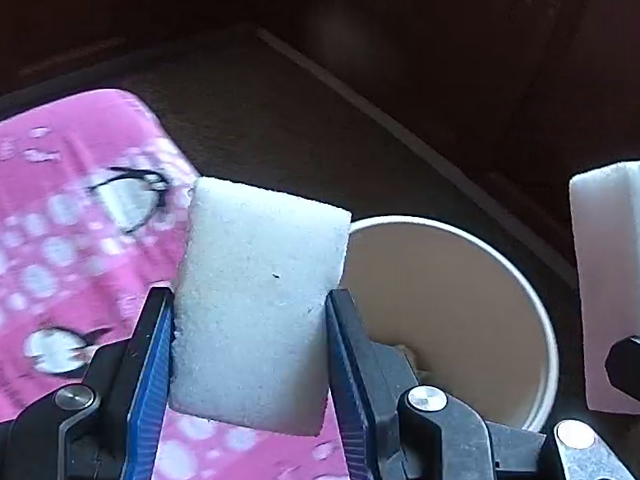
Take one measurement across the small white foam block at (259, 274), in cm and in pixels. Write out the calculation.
Real size ≈ 5.6 cm
Edges: (240, 425), (271, 191)
Size in the image = √((271 - 240)² + (425 - 191)²) = 236 px
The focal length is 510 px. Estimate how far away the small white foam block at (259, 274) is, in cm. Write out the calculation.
Depth = focal length · real size / size in the image = 510 · 5.6 / 236 = 12.1 cm
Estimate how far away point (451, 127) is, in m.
1.154
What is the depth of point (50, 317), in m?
0.291
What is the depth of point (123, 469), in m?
0.067
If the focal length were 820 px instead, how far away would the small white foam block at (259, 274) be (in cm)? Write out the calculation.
Depth = focal length · real size / size in the image = 820 · 5.6 / 236 = 19.5 cm
